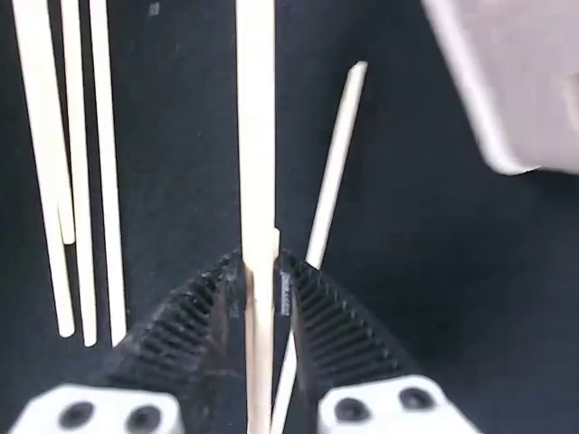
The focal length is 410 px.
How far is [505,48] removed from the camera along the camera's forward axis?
149 millimetres

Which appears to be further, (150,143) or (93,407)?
(150,143)

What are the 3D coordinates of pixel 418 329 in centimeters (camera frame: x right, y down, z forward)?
(5.8, 5.5, 20.0)

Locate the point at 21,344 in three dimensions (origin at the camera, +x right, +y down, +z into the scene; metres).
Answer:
(-0.119, 0.054, 0.175)

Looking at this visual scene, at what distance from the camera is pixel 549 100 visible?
0.468 ft

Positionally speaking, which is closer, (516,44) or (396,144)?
(516,44)

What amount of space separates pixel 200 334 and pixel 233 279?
2.6 centimetres

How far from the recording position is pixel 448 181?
0.604 ft

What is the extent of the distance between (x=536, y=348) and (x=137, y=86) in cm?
22.6

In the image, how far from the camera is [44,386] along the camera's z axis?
18.0cm

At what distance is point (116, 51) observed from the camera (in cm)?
15.4

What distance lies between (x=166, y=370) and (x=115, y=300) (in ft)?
0.338

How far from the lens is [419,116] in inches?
6.89

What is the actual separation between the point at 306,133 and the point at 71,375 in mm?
148

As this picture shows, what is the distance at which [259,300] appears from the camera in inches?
5.26

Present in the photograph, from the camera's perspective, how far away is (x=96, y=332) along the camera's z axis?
0.583ft

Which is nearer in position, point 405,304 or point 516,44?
point 516,44

